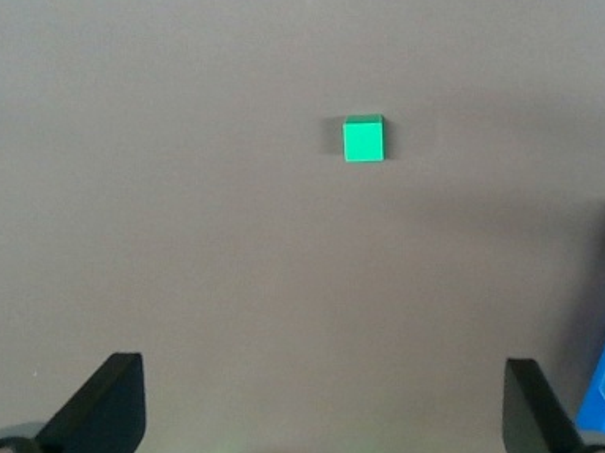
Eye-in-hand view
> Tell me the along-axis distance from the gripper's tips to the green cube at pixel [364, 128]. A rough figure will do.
That'd be 41 cm.
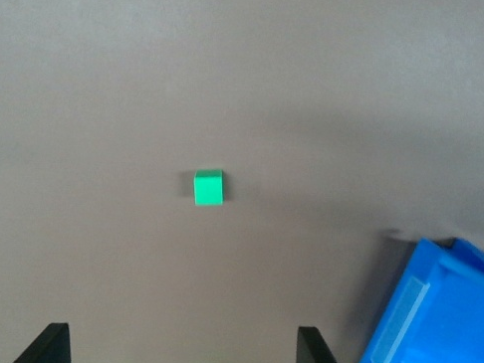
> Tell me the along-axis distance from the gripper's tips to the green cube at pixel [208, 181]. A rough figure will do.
That'd be 33 cm.
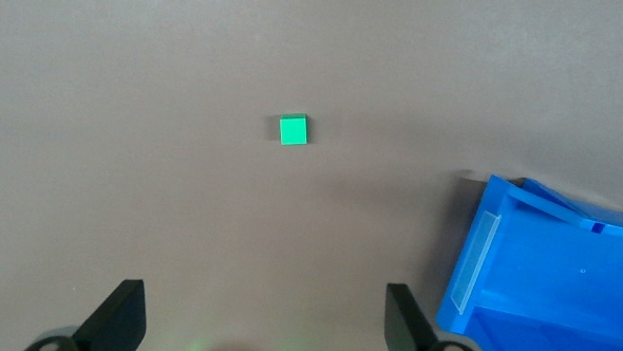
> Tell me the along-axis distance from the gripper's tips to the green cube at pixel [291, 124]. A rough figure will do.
That'd be 41 cm.
